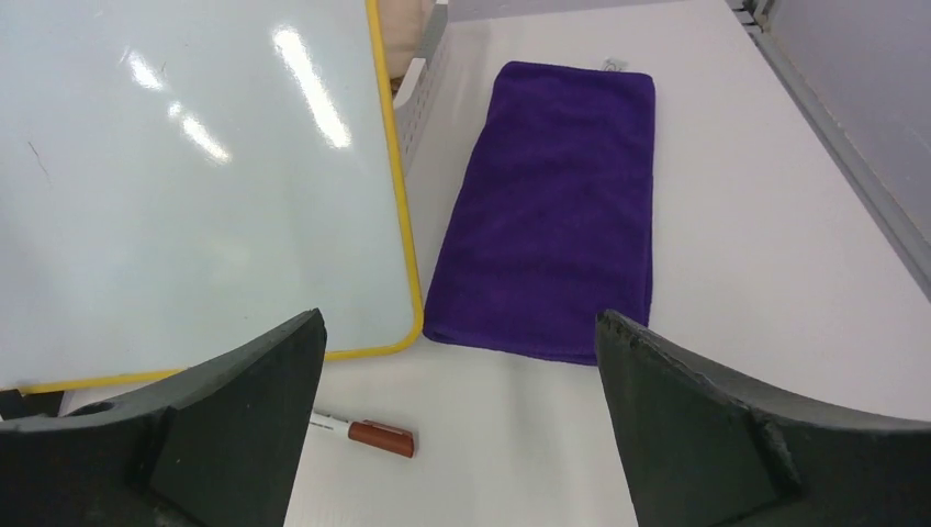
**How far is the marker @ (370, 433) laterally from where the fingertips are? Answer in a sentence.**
The lateral offset of the marker @ (370, 433) from the gripper fingertips is 5.5 centimeters to the left.

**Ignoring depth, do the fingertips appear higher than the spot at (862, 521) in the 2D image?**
Yes.

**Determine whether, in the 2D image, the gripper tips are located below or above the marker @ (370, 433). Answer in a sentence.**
The gripper tips appear above the marker @ (370, 433) in the 2D image.

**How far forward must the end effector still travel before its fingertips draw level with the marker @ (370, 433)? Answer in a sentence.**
The gripper's remaining advance to be level with the marker @ (370, 433) is 2.2 centimeters.

